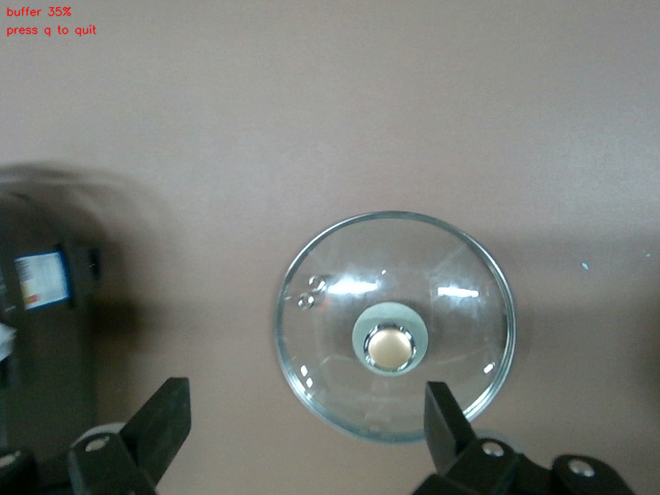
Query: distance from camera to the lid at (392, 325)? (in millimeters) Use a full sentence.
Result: The lid at (392, 325) appears at a camera distance of 354 mm.
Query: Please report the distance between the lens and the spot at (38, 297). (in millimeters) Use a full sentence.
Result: The estimated depth of the spot at (38, 297) from the camera is 330 mm.
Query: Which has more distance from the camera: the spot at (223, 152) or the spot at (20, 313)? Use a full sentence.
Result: Ranking the spot at (20, 313) and the spot at (223, 152) by depth, the farther comes out as the spot at (223, 152).
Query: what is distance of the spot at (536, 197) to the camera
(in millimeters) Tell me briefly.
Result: The spot at (536, 197) sits 381 mm from the camera.
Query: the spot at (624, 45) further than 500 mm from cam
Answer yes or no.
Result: no
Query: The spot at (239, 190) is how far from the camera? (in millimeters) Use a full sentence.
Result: The camera sees the spot at (239, 190) at a depth of 413 mm.
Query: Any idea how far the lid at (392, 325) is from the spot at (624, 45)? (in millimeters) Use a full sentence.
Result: The distance separating the lid at (392, 325) and the spot at (624, 45) is roughly 329 mm.
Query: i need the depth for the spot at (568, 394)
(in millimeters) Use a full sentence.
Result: The estimated depth of the spot at (568, 394) from the camera is 395 mm.
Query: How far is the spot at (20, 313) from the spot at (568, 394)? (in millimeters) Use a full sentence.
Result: In the real scene, the spot at (20, 313) and the spot at (568, 394) are separated by 495 mm, point to point.
